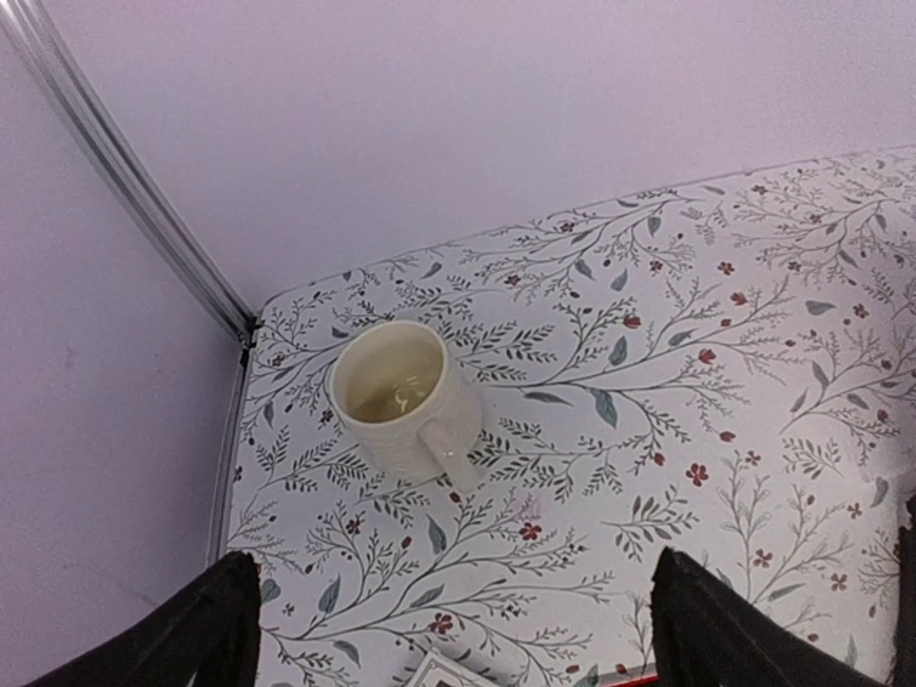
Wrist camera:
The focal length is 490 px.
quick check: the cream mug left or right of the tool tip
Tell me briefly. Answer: The cream mug is positioned to the gripper's left.
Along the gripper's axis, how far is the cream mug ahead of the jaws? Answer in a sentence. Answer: The approach depth from the fingertips to the cream mug is about 27.2 cm.
